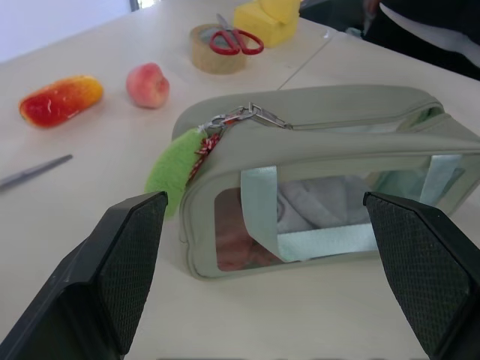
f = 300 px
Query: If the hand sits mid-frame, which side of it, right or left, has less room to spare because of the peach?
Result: left
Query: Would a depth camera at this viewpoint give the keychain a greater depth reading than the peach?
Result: no
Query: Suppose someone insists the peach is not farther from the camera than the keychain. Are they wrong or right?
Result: wrong
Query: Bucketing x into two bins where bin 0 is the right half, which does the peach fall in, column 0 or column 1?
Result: column 1
